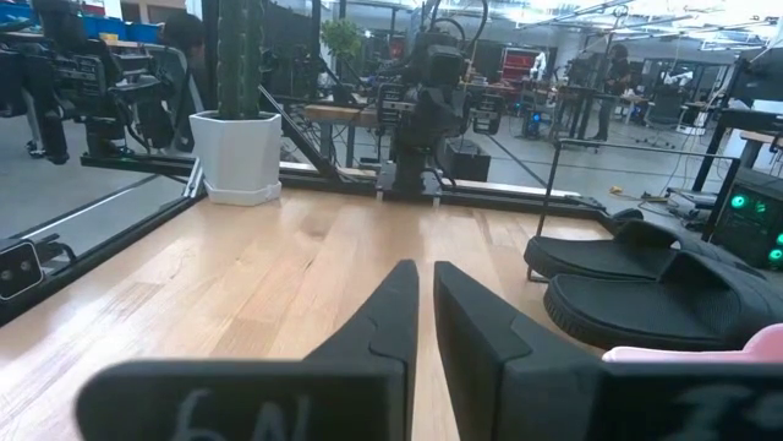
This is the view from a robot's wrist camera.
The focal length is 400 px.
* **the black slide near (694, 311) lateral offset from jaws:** right: 24 centimeters
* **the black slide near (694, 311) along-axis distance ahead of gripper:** 19 centimeters
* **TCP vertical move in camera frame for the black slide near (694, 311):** down
